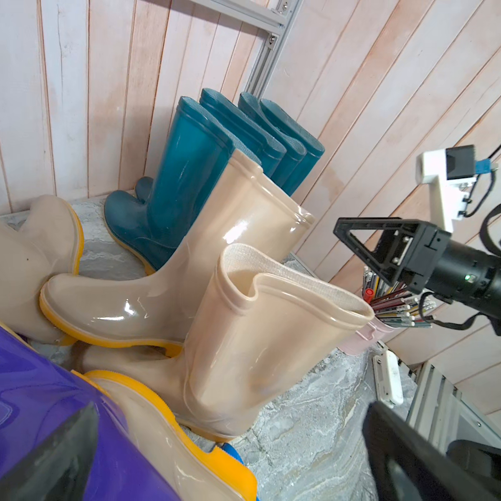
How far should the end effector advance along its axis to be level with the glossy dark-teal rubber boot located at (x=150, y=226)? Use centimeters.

38.6

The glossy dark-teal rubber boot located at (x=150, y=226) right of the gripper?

no

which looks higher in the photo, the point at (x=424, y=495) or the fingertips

the fingertips

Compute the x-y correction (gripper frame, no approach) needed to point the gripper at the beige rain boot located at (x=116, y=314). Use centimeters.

left by 12.9, then down by 11.1

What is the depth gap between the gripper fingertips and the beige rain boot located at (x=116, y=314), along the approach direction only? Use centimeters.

19.4

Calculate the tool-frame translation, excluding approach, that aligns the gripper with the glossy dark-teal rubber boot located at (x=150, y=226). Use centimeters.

left by 13.7, then down by 8.7

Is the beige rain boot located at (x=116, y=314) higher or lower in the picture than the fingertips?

higher

